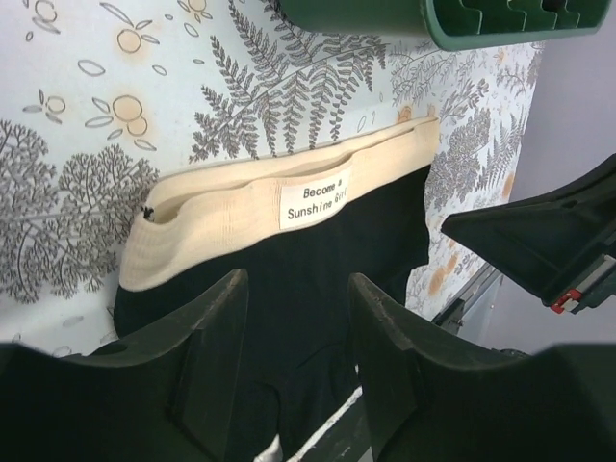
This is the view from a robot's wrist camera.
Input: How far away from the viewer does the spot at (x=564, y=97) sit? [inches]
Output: 20.5 in
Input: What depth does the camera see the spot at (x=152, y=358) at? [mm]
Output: 63 mm
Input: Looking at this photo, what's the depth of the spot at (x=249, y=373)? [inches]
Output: 9.5 in
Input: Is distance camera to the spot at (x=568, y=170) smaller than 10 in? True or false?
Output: false
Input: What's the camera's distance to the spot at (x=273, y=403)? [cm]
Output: 26.7 cm
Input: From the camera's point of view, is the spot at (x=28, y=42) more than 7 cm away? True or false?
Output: true
